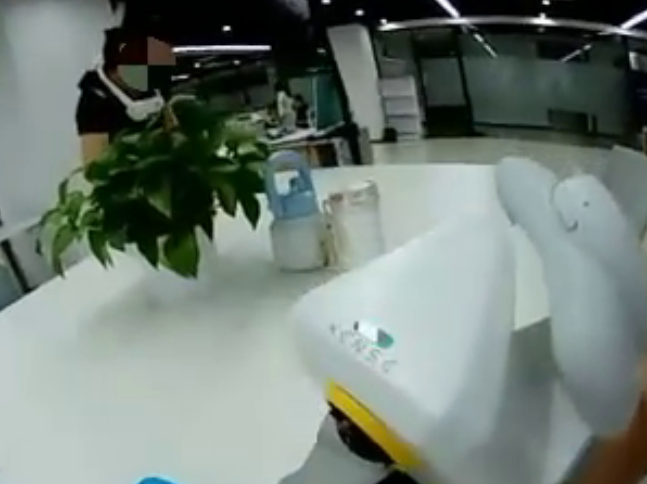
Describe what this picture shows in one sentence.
A wide view of an indoor space shows a white table with a leafy plant and two containers on it, a white device in the foreground, and a person in dark clothing standing behind the plant.
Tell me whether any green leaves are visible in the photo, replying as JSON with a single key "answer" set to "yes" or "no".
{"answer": "yes"}
Estimate how far the surface at (394, 35) lies from the surface at (153, 263) in the physical scene. Report lengths in centimetres. Digits only.
621.1
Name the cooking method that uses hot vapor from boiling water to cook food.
Steaming
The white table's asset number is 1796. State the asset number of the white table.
1796
Roughly how far is the surface at (174, 263) from the potted plant near (159, 187) in the actual scene in centimetres? Digits only.
12.5
Any idea how far the surface at (18, 200) is from the surface at (467, 103) in centimetres? Digits only.
549.7
